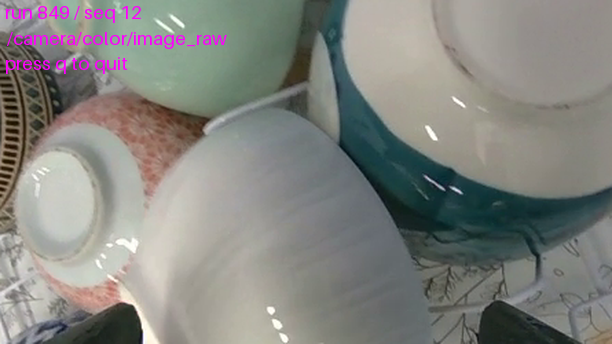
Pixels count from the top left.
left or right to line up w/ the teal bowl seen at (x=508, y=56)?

Right.

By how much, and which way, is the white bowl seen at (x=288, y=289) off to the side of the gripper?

0.6 cm to the left.

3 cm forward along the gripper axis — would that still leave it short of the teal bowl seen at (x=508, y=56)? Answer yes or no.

Yes.

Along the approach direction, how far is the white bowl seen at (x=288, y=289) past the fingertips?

0.9 cm.

